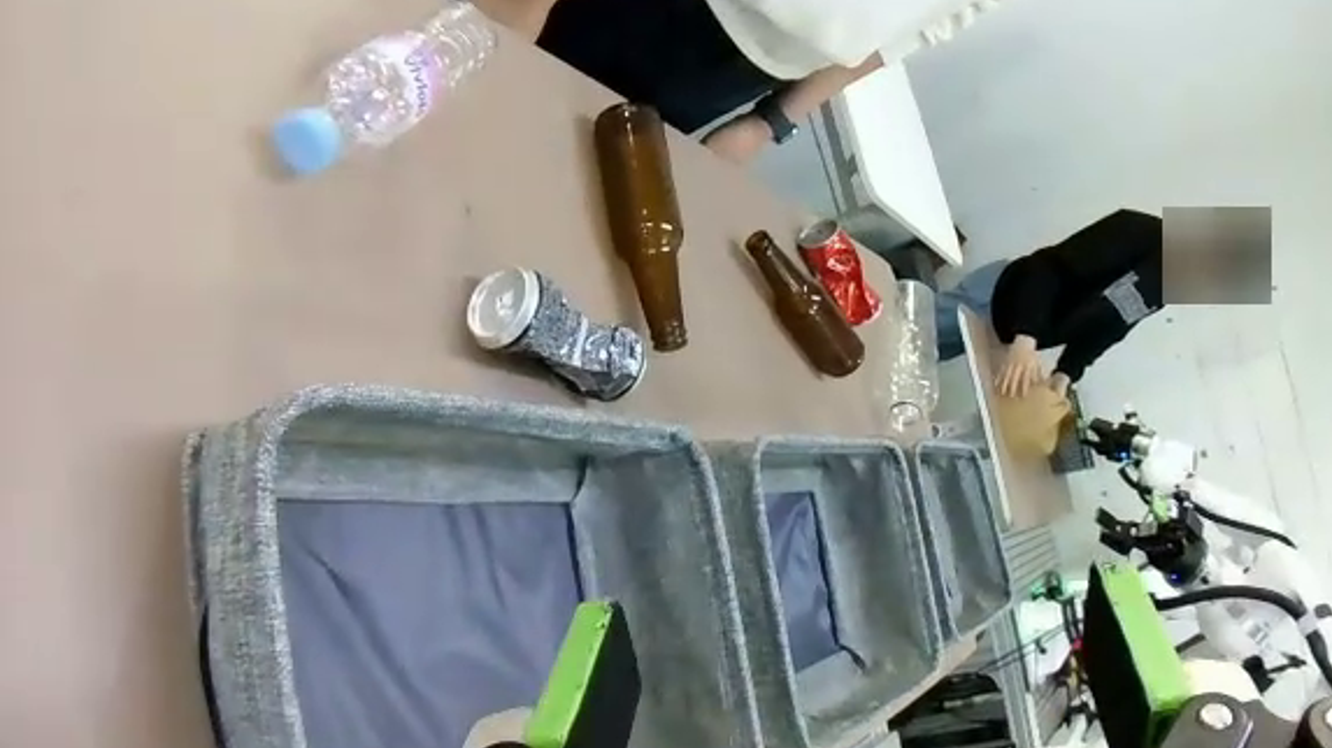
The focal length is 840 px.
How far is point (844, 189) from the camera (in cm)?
141.7
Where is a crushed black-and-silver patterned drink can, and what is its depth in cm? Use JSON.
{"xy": [519, 312], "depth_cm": 44.5}
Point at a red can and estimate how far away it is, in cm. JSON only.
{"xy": [824, 247], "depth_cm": 92.9}
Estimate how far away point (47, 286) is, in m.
0.249
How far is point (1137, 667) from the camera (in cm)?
10.3
